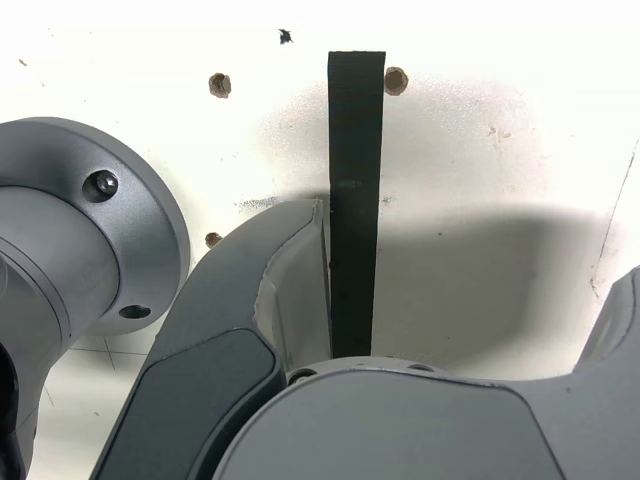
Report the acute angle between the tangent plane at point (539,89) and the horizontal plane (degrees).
About 0°
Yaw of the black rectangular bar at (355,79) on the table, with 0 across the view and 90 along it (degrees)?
About 89°
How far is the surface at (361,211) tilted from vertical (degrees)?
About 90°
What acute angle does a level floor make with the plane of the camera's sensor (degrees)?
About 28°
